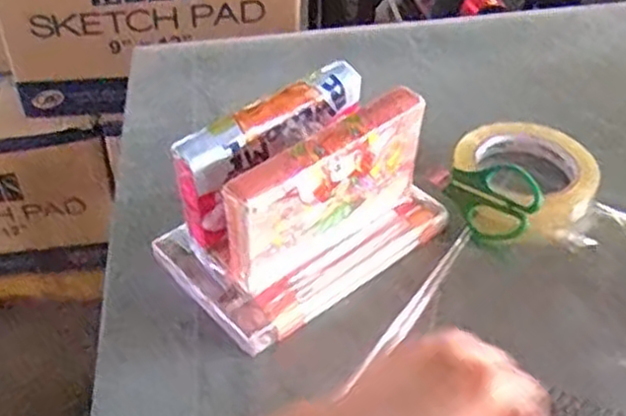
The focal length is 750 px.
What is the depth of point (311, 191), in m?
0.48
